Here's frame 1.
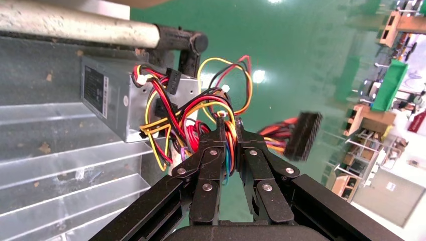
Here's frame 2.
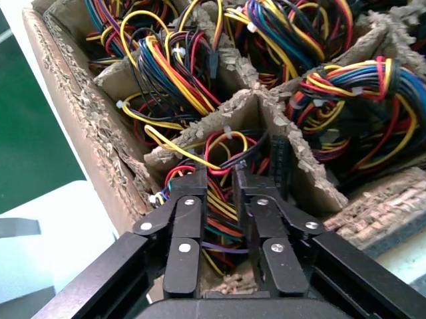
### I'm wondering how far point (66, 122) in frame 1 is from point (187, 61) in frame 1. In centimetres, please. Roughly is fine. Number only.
19

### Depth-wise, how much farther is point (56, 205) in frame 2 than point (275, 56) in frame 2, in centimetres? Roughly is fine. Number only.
70

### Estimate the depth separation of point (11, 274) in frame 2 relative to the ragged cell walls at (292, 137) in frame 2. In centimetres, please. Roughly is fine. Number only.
62

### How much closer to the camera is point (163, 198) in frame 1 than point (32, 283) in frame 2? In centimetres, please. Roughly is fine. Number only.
77

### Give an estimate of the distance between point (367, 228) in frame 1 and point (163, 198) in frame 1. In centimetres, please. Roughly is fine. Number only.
7

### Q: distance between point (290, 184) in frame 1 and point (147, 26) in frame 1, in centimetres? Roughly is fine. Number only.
24

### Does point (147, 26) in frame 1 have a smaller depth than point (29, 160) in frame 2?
Yes.

